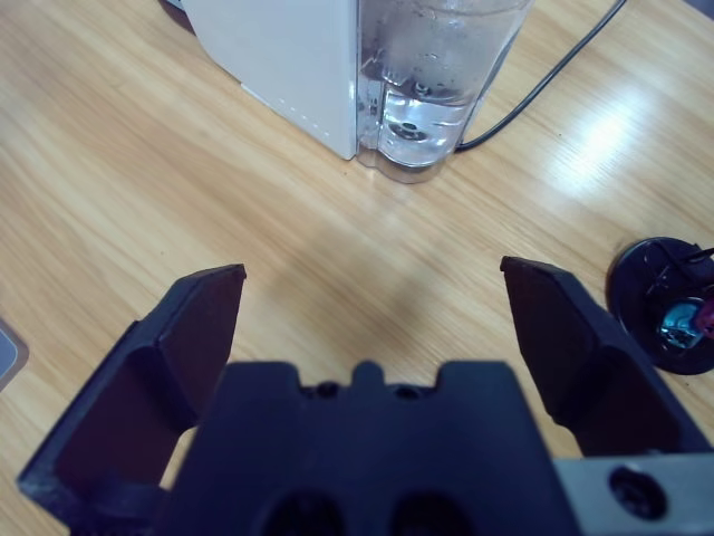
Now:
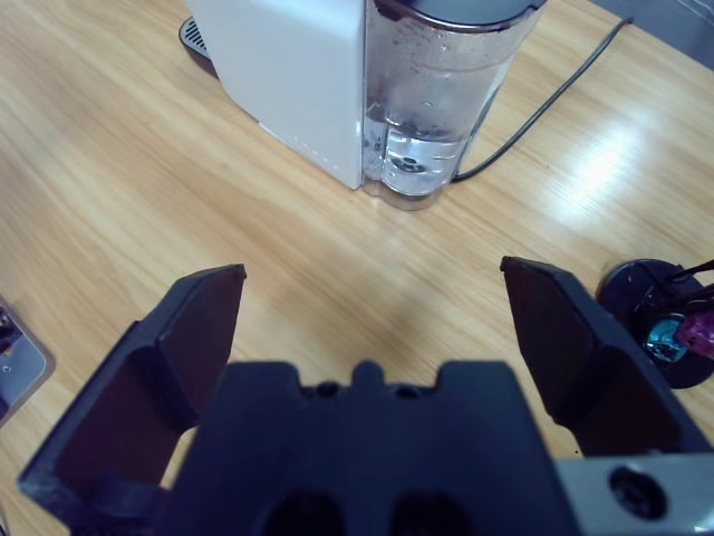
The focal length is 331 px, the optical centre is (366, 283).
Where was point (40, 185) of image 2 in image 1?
[5, 158]
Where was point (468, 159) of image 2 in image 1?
[473, 126]
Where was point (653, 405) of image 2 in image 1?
on the gripper
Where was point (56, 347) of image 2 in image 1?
[28, 335]
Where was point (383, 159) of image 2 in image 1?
[380, 124]
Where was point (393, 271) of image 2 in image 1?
[390, 251]
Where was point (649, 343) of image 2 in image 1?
[664, 328]
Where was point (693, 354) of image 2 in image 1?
[709, 340]
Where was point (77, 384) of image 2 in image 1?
[52, 375]
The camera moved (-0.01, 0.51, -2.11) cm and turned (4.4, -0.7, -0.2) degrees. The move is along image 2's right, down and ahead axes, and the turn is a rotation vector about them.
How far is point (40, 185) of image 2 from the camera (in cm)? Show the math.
Same point in image 1: (5, 158)
Lens distortion: too large to triangulate
Depth by eye ≈ 30.5 cm
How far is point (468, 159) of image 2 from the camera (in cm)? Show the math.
Same point in image 1: (473, 126)
Lens distortion: small
With the camera's turn undone = (473, 126) rotated by (-4.4, 0.7, 0.2) degrees = (474, 156)
Disparity in x = 474 - 468 = 6 px, too small to triangulate
Depth by eye ≈ 32.8 cm
